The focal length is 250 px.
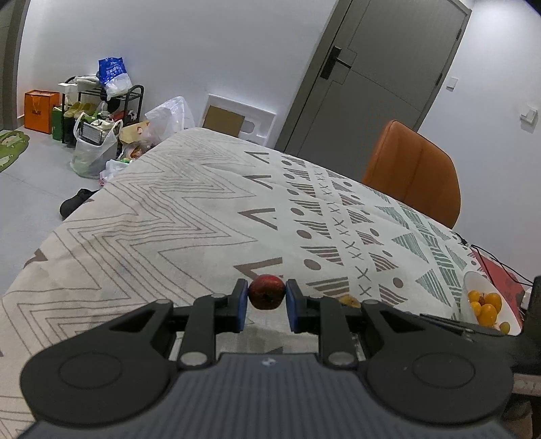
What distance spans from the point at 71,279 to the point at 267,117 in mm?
1555

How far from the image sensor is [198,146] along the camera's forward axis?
363 mm

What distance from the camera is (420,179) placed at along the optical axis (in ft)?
2.449

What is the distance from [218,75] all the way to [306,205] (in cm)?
141.8

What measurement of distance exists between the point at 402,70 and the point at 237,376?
1831mm

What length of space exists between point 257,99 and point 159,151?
133.7 cm

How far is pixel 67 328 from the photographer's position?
112mm

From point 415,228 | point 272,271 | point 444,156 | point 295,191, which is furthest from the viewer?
point 444,156

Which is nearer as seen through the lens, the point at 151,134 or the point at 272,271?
the point at 272,271

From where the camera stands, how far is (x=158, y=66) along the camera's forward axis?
1290 mm

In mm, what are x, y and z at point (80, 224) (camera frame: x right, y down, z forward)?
(-165, -1, 175)

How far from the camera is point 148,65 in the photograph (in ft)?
4.204

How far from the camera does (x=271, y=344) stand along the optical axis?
0.166m

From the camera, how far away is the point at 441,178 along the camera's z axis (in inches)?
28.91

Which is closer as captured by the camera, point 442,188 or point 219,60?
point 442,188

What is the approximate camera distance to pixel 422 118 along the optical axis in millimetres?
1424

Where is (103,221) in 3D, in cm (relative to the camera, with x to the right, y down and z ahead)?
(-14.6, -0.4, 18.8)

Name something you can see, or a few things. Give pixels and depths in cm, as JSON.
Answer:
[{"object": "shoe rack", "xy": [98, 111], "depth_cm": 123.6}, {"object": "patterned tablecloth", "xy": [189, 216], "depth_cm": 23.6}, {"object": "orange chair", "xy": [416, 172], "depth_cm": 74.0}, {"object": "white bowl", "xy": [473, 287], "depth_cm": 29.8}, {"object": "dark red fruit", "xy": [266, 291], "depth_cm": 13.4}]
